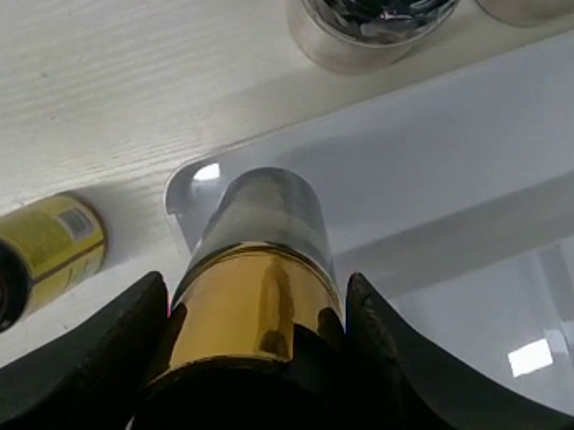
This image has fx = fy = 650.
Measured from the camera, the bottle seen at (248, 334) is 0.10 m away.
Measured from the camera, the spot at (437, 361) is 0.09 m away.
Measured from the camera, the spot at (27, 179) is 0.32 m away.
